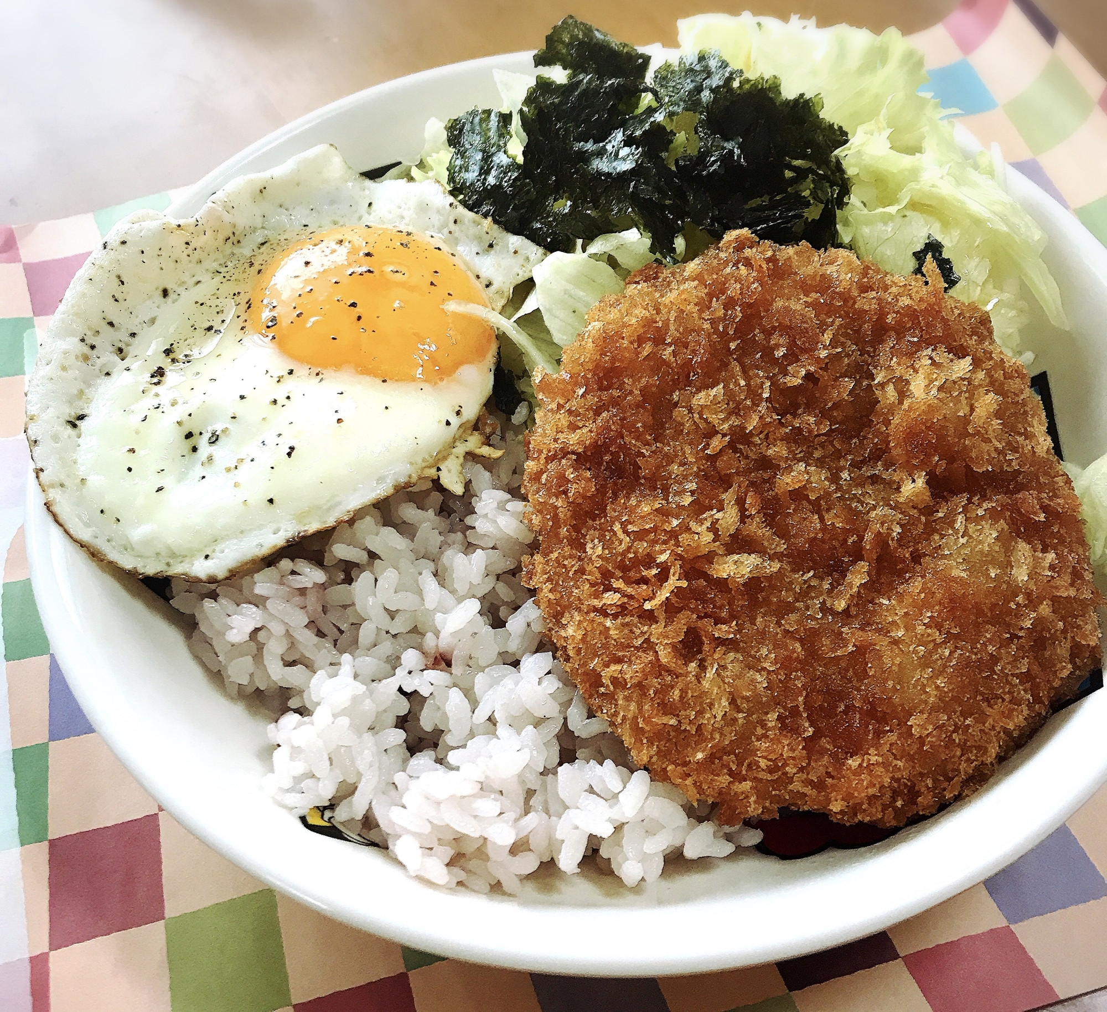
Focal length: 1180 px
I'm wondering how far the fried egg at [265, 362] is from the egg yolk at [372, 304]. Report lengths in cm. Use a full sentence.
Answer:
The egg yolk at [372, 304] and the fried egg at [265, 362] are 2.2 cm apart.
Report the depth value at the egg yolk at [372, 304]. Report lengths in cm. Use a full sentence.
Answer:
The egg yolk at [372, 304] sits 21.8 cm from the camera.
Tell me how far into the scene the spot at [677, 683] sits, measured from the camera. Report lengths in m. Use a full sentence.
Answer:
The camera sees the spot at [677, 683] at a depth of 0.178 m.
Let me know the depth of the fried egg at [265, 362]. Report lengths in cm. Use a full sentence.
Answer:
From the lens, the fried egg at [265, 362] is about 21.6 cm away.
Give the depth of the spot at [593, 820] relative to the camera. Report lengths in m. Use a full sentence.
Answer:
From the lens, the spot at [593, 820] is about 0.182 m away.
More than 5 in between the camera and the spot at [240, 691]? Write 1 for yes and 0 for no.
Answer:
1
